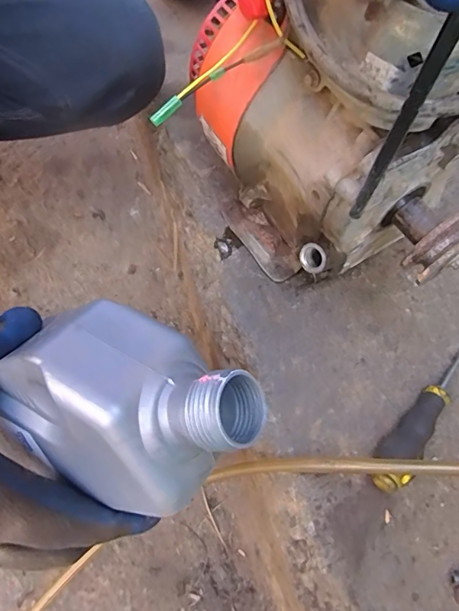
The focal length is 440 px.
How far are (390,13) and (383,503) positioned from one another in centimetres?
32.1

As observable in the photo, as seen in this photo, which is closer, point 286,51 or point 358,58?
point 358,58

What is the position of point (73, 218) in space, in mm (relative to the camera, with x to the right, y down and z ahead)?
(-202, -113, 564)

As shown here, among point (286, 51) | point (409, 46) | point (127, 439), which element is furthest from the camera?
point (286, 51)

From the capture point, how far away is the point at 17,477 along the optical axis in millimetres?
203

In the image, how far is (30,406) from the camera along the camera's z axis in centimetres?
21.6

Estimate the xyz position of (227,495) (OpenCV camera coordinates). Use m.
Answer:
(-0.001, 0.185, 0.432)

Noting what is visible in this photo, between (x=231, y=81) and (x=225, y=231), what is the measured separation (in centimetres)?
14.2

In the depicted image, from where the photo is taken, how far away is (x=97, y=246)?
0.547 metres

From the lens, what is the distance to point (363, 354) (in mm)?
380

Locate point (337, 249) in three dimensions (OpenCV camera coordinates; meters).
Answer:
(0.085, -0.045, 0.342)

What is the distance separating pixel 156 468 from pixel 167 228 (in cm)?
39.9

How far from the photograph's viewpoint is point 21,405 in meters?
0.220

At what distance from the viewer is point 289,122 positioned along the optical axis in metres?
0.313

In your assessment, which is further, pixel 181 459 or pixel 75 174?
pixel 75 174

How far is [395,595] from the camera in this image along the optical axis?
0.305m

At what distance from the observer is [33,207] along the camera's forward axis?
22.51 inches

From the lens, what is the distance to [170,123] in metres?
0.475

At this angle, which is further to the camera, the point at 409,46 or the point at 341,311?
the point at 341,311

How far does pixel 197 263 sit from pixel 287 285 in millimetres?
105

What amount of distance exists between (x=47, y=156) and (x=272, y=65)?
0.430m

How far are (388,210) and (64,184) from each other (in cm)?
44.6

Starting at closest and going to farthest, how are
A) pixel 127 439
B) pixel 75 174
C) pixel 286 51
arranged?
pixel 127 439
pixel 286 51
pixel 75 174
